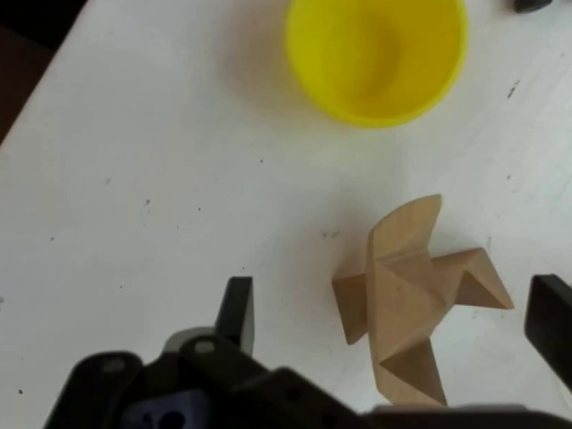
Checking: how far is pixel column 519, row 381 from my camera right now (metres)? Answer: ~0.208 metres
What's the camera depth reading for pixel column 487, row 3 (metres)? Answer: ~0.192 metres
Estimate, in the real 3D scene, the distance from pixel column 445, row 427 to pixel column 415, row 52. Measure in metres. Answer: ~0.133 metres
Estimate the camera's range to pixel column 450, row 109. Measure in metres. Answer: ~0.196 metres
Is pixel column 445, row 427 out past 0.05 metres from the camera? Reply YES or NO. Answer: YES
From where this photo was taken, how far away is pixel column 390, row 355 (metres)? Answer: ~0.167 metres
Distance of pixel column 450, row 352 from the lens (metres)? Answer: ~0.207 metres
